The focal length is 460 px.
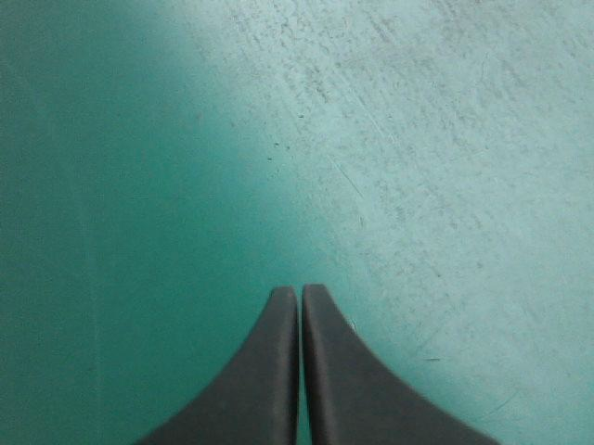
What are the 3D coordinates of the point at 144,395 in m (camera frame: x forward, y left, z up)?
(0.320, 0.103, -0.136)

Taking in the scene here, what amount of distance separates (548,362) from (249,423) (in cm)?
26.2

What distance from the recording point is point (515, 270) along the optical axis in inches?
11.32

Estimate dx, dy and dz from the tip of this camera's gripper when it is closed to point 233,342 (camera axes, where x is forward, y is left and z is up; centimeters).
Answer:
(19.7, 4.3, -6.7)

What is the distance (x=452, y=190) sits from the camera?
31.5 cm

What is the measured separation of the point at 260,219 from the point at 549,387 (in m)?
0.210

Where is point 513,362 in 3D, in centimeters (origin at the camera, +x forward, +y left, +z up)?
(27.1, -12.9, -9.6)

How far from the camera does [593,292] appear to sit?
273 mm

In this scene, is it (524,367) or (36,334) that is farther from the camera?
(36,334)

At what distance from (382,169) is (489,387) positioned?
0.155m

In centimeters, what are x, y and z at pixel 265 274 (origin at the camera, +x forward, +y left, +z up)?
(32.8, 2.0, -5.4)

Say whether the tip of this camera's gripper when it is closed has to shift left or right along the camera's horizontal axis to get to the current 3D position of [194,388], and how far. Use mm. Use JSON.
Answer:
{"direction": "left", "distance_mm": 68}

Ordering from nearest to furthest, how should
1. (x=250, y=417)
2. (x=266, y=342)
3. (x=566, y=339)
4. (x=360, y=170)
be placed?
1. (x=250, y=417)
2. (x=266, y=342)
3. (x=566, y=339)
4. (x=360, y=170)

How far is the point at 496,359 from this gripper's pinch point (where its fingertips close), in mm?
204

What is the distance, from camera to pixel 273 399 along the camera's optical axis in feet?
0.228

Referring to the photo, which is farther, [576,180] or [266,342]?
[576,180]

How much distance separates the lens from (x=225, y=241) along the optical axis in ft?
1.133

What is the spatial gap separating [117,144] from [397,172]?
0.242 metres

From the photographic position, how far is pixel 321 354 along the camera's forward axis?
0.083 meters

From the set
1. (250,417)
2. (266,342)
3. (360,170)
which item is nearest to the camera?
(250,417)

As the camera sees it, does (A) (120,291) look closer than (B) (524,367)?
No

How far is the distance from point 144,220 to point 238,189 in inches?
3.22

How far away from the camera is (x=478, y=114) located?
32.9 cm

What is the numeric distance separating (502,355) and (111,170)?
0.326m

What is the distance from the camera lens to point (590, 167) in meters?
0.298

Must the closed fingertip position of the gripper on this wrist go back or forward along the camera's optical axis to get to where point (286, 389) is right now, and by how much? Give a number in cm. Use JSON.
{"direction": "back", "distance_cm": 4.6}

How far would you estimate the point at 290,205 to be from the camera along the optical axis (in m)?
0.342
